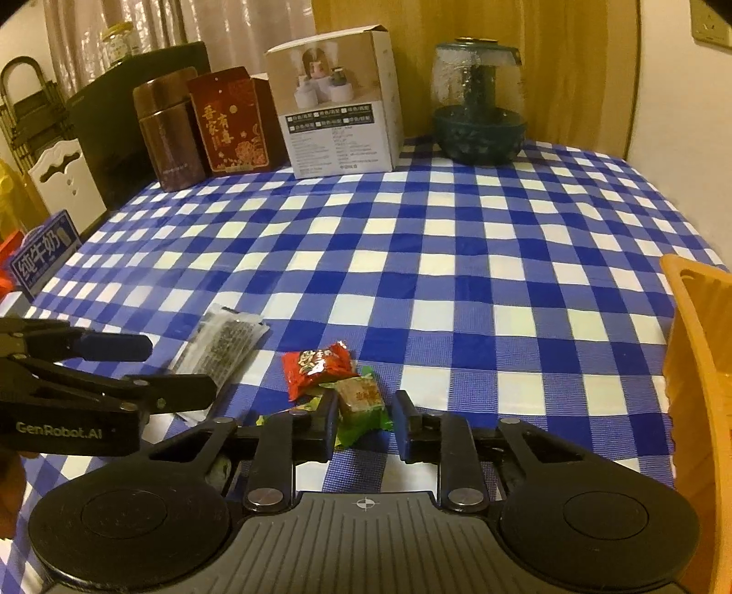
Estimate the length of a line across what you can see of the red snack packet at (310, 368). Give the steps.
Physical span ≈ 3.9 cm
Edges: (286, 378), (349, 353)
Apparent span = sqrt((349 - 286)^2 + (378 - 353)^2) = 68 px
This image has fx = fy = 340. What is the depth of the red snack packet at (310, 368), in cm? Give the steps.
Distance from the camera = focal length * physical span / apparent span = 340 * 3.9 / 68 = 19.5 cm
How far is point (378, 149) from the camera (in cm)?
37.6
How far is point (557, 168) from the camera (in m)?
0.376
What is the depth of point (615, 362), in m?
0.172
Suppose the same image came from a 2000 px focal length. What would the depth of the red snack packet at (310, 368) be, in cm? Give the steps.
Distance from the camera = focal length * physical span / apparent span = 2000 * 3.9 / 68 = 114.7 cm
